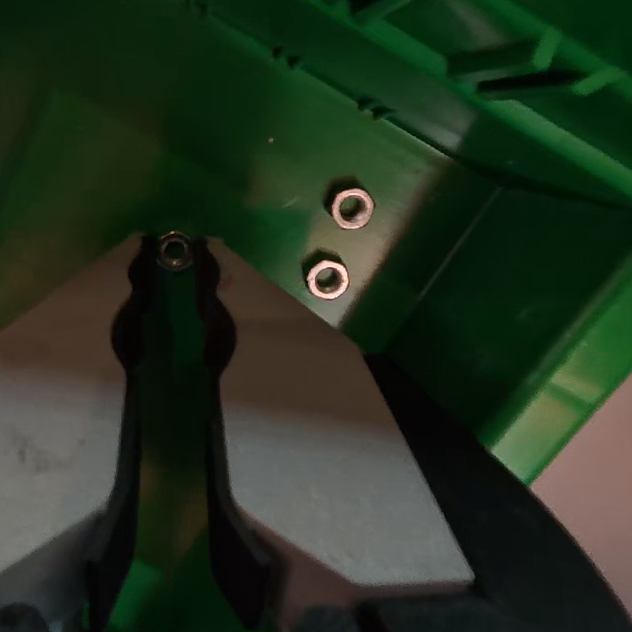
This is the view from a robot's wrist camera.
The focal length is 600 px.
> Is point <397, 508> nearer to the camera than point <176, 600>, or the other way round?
point <397, 508>
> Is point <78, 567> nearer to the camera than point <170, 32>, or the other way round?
point <78, 567>
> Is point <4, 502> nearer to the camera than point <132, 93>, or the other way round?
point <4, 502>
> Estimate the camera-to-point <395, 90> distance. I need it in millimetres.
approximately 120 millimeters
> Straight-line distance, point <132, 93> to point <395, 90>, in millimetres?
approximately 61 millimeters
